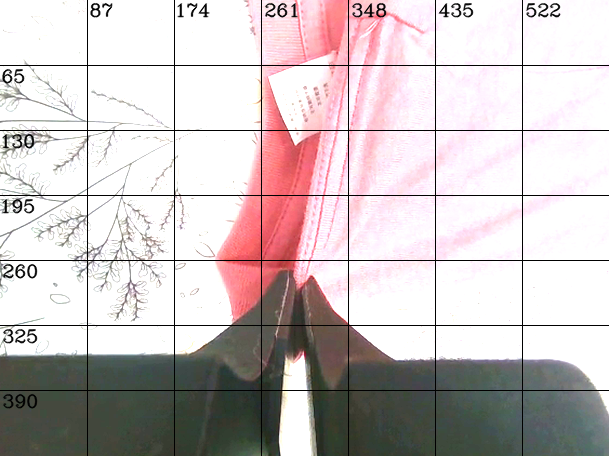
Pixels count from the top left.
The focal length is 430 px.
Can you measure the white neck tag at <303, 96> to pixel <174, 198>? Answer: 2.4 inches
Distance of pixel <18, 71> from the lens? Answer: 5.4 inches
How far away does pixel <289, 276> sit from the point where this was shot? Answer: 5.4 inches
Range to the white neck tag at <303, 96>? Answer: 6.1 inches
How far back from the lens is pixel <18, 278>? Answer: 6.0 inches
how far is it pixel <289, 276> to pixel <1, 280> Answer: 4.2 inches
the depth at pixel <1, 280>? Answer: 5.9 inches
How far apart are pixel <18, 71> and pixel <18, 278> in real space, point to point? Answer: 2.8 inches
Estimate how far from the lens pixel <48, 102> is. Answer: 5.6 inches
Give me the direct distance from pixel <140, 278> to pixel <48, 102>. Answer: 2.8 inches
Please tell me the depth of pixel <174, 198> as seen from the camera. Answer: 6.4 inches
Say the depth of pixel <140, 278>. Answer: 6.5 inches
